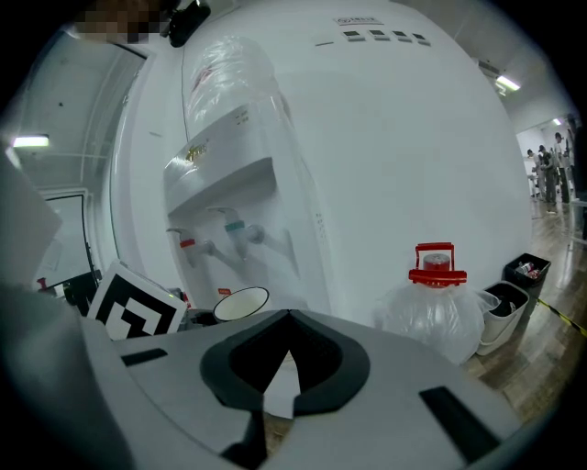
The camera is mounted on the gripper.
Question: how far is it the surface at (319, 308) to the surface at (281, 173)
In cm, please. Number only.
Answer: 18.2

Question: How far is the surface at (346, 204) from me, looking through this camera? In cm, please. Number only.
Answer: 38.5

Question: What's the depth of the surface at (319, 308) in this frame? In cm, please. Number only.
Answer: 17.5

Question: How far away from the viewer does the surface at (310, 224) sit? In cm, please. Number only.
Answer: 16.2

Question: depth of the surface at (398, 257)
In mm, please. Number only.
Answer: 367

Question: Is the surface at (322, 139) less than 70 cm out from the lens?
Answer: Yes.

